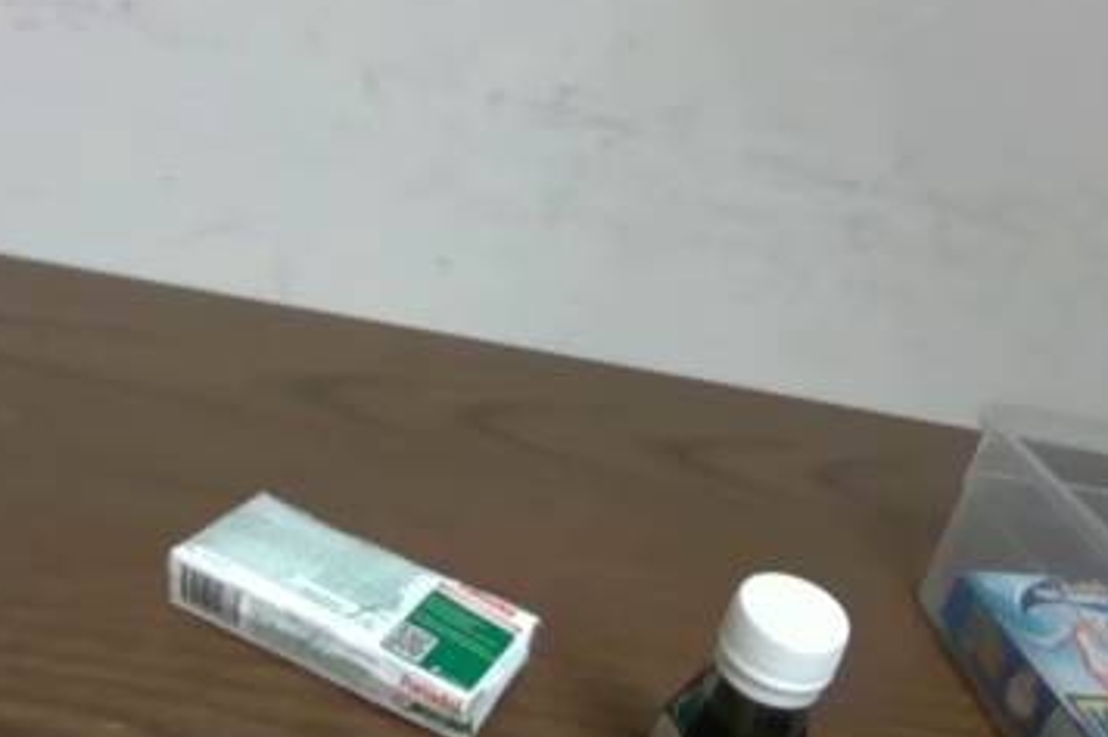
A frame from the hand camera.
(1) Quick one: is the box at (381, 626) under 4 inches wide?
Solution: Yes
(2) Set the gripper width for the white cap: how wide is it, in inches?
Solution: 1.1
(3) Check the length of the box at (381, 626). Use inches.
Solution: 4.8
